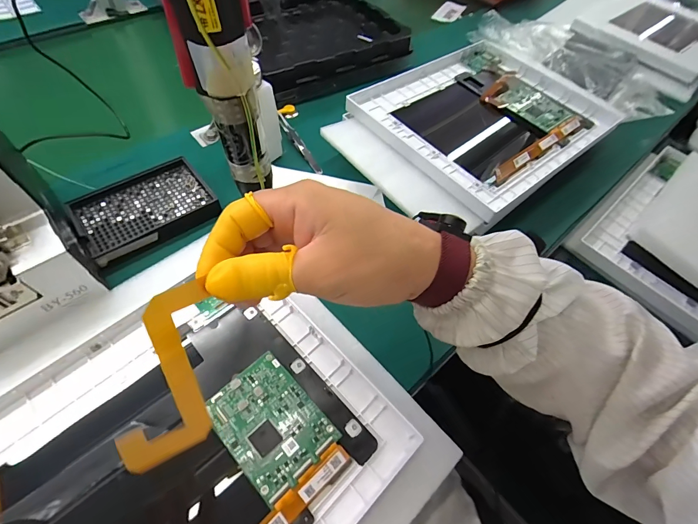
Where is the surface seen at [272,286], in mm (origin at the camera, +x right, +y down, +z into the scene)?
(-38, 12, 175)

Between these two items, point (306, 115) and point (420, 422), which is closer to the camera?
point (420, 422)

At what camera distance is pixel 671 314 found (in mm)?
404

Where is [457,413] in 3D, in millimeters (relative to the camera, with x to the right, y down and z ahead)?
(161, 224, 524)

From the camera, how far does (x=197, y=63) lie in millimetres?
206

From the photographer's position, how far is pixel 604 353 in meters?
0.223

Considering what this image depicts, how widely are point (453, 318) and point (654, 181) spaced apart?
0.492 meters

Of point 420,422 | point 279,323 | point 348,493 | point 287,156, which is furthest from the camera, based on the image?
point 287,156

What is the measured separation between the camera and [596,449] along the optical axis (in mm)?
243

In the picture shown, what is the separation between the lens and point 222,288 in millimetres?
173

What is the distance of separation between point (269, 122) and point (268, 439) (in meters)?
0.350

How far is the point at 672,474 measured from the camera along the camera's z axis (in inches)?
8.14

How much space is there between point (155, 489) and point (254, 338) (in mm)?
201

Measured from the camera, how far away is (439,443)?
0.298 metres

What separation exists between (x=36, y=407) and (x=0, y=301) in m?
0.089

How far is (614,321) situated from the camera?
0.770 feet

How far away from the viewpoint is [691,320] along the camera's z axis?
1.279ft

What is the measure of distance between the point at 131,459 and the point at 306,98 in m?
0.521

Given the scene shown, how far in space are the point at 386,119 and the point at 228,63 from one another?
0.314m

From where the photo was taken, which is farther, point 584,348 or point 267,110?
point 267,110

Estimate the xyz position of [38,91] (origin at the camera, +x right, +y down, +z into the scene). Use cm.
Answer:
(-56.3, -30.8, 64.0)

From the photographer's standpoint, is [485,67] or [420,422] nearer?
[420,422]

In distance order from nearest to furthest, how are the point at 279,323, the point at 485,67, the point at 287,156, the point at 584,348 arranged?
1. the point at 584,348
2. the point at 279,323
3. the point at 287,156
4. the point at 485,67
